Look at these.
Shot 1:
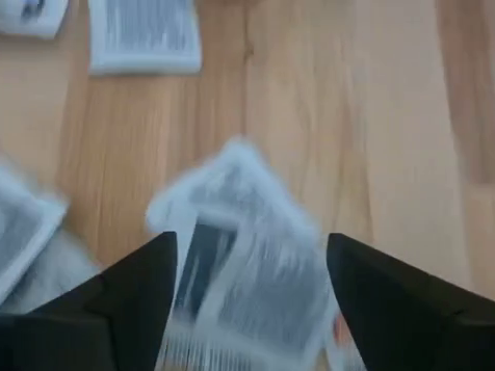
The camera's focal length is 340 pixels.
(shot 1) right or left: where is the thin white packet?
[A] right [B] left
B
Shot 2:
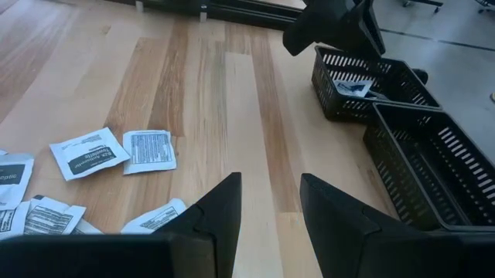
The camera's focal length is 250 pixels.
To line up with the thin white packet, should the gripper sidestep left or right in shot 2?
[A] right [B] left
B
